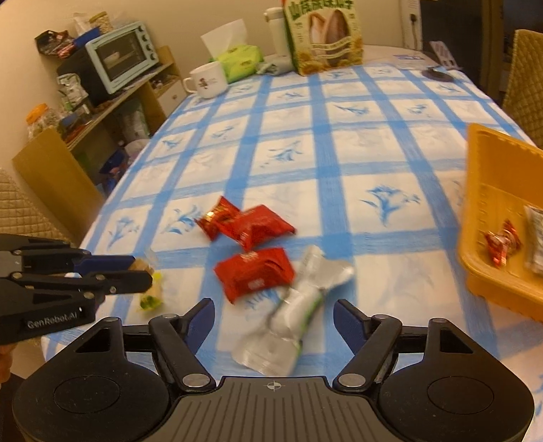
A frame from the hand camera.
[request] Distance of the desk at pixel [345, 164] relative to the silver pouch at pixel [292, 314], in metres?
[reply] About 0.209 m.
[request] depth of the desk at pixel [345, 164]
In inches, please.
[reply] About 12.7 in.
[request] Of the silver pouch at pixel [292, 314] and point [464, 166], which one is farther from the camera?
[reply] Point [464, 166].
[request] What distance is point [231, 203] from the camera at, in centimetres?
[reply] About 32.3 cm.
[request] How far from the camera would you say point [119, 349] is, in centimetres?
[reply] About 6.1 cm.
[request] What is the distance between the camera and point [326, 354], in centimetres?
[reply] About 18.2 cm.
